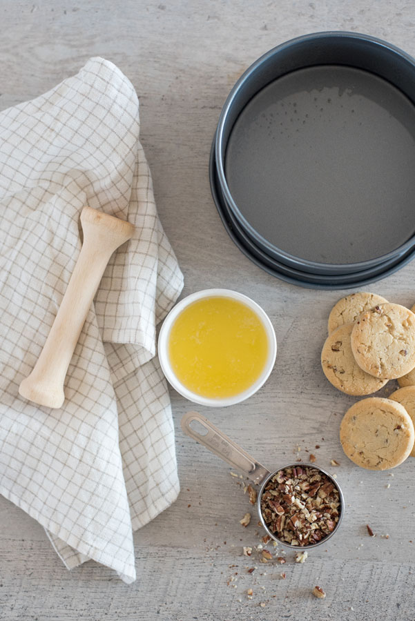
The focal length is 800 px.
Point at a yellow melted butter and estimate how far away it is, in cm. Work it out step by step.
Position in the image: (217, 347)
Edge pixels: (215, 397), (220, 297)
Size in the image = sqrt((220 - 215)^2 + (397 - 297)^2) = 100 px
Actual size ≈ 8.2 cm
Distance from the camera = focal length * actual size / size in the image = 800 * 8.2 / 100 = 65.6 cm
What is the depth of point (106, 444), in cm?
64.2
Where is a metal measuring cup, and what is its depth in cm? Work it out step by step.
Position in the image: (251, 467)
Edge pixels: (182, 417), (335, 532)
Size in the image = sqrt((335 - 182)^2 + (532 - 417)^2) = 191 px
Actual size ≈ 15.6 cm
Distance from the camera = focal length * actual size / size in the image = 800 * 15.6 / 191 = 65.3 cm
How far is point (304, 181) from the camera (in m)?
0.654
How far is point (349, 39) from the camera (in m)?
0.630
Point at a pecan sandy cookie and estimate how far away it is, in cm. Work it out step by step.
Position in the image: (346, 365)
Edge pixels: (329, 334), (364, 394)
Size in the image = sqrt((364 - 329)^2 + (394 - 334)^2) = 69 px
Actual size ≈ 5.7 cm
Distance from the camera = focal length * actual size / size in the image = 800 * 5.7 / 69 = 66.1 cm
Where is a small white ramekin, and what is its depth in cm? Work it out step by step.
Position in the image: (166, 358)
Edge pixels: (159, 359), (274, 334)
Size in the image = sqrt((274 - 159)^2 + (359 - 334)^2) = 118 px
Actual size ≈ 9.5 cm
Distance from the camera = focal length * actual size / size in the image = 800 * 9.5 / 118 = 64.4 cm
